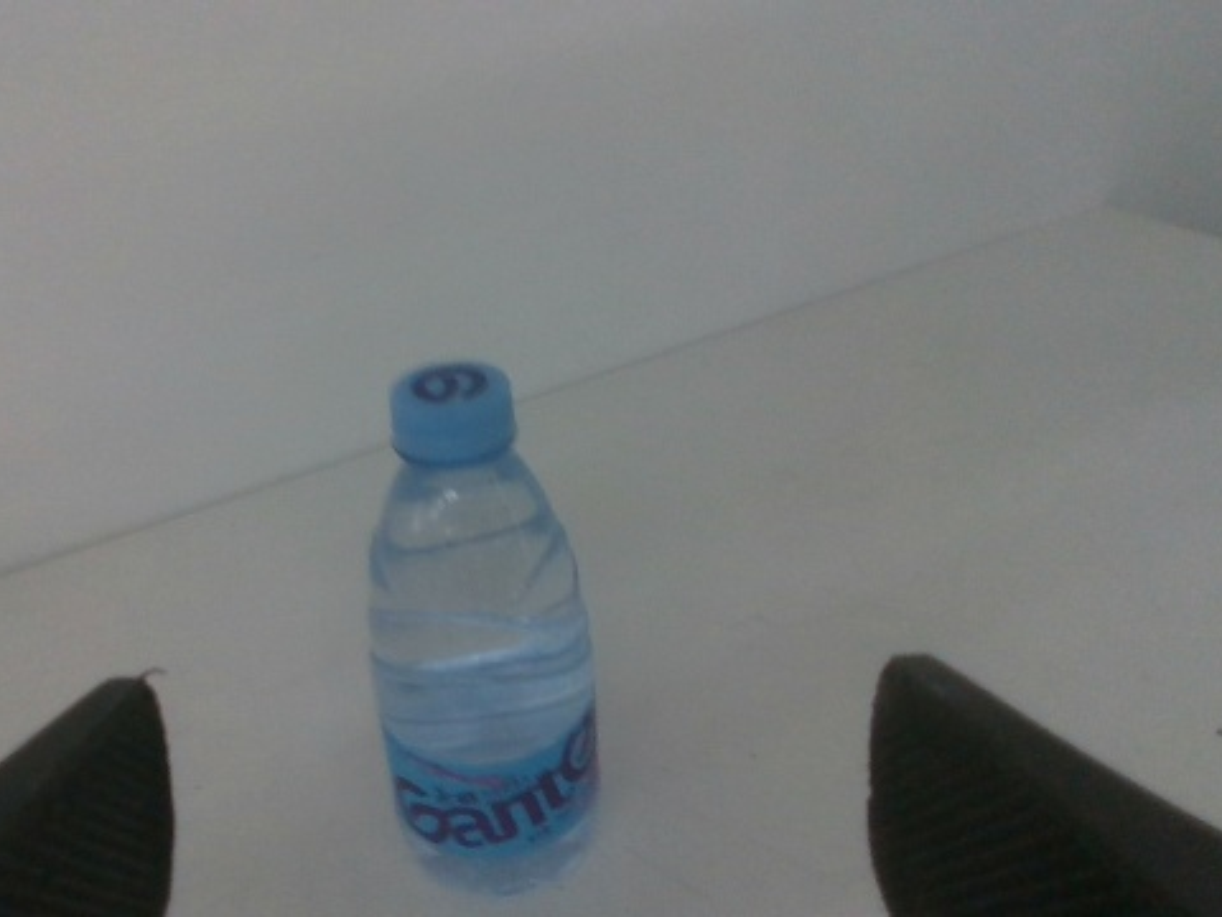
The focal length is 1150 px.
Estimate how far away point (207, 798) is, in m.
0.401
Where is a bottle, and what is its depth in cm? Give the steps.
Location: (482, 638)
Edge pixels: (372, 640), (587, 616)
Size in pixels = √((587 − 372)² + (640 − 616)²) = 216 px
True size ≈ 5.9 cm
Depth = focal length × true size ÷ size in pixels = 1150 × 5.9 ÷ 216 = 31.4 cm
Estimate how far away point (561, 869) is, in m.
0.357
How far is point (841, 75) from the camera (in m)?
0.615
